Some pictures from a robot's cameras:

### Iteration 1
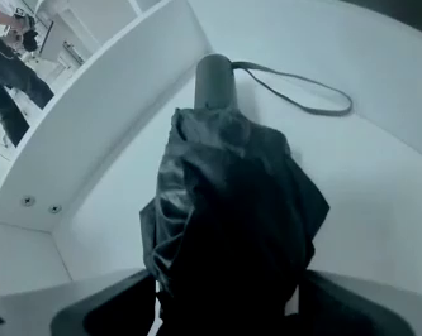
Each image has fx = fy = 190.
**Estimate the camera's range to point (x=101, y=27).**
Roughly 21 inches from the viewpoint.


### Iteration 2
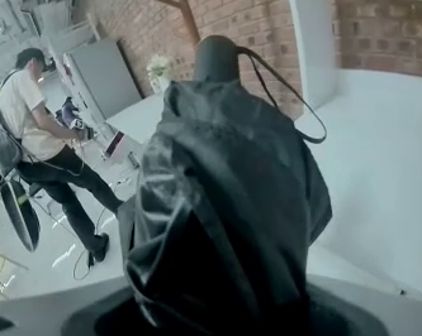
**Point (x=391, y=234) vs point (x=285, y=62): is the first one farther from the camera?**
No

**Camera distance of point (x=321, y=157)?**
13 inches.

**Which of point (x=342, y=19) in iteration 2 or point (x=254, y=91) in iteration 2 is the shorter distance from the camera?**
The nearer one is point (x=342, y=19) in iteration 2.

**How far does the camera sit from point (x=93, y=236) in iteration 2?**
Its depth is about 50 inches.

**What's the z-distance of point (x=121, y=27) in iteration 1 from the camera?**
23 inches or so.

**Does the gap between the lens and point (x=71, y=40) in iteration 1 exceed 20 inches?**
Yes

